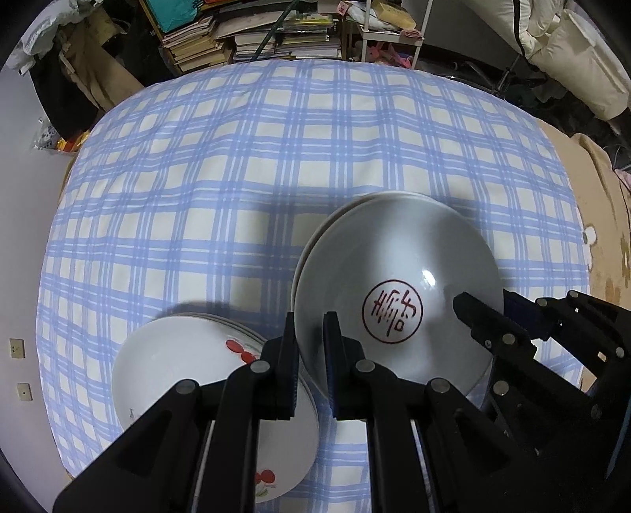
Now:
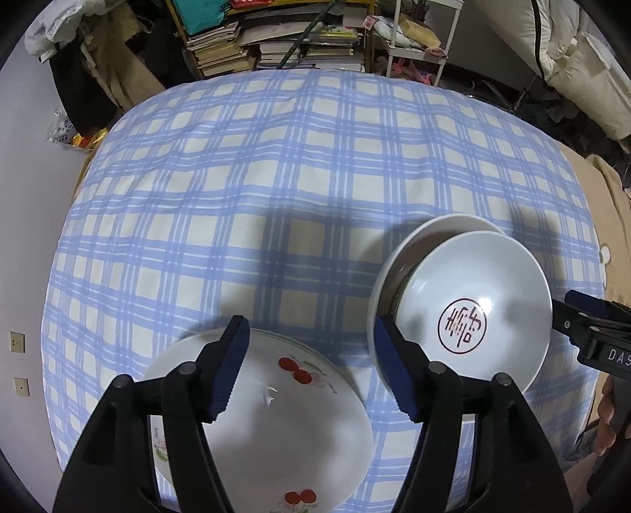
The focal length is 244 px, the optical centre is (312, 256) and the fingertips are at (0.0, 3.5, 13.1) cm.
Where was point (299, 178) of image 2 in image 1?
[247, 170]
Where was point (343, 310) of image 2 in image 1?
[286, 295]
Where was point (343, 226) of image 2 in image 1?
[287, 213]
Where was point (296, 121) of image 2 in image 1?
[247, 115]
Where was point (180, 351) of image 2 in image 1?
[140, 337]
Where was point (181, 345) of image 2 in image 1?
[142, 331]
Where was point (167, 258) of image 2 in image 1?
[135, 254]
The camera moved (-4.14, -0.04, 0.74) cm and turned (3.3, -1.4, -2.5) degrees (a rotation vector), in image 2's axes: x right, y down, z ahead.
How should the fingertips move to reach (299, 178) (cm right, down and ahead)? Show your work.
Match in image 1: (247, 170)
Lens distortion: too large to triangulate
Depth: about 21.5 cm
Right of the camera: about -1.1 cm
Down from the camera: about -7.2 cm
From the fingertips = (right, down, depth) - fingertips = (-1.1, -7.2, 21.5) - (0.0, 3.5, 13.1) = (-1.1, -10.7, 8.4) cm
Would closing now pinch that exact spot? no
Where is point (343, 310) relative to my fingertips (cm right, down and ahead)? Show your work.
Match in image 1: (286, 295)
Lens distortion: small
Without the rotation = (286, 295) rotated by (-3.3, 1.4, 2.5) degrees = (290, 308)
Disparity in x = 290 - 343 = -53 px
Pixels from centre = 290 - 312 = -22 px
Depth = (focal length * move right - pixels from centre * move ahead) / disparity = (244 * (-4.14) - (-22) * 0.74) / (-53) = (-1010.16 - (-16.28)) / (-53) = -993.88 / (-53) = 18.8 cm
Right of the camera = (x - centre x) * depth / focal length = (343 - 312) * 18.8 / 244 = 2.4 cm
Down from the camera = (y - centre y) * depth / focal length = (310 - 256) * 18.8 / 244 = 4.2 cm
From the fingertips = (right, down, depth) - fingertips = (2.4, 4.2, 18.8) - (0.0, 3.5, 13.1) = (2.4, 0.7, 5.7) cm
Would closing now pinch that exact spot? no
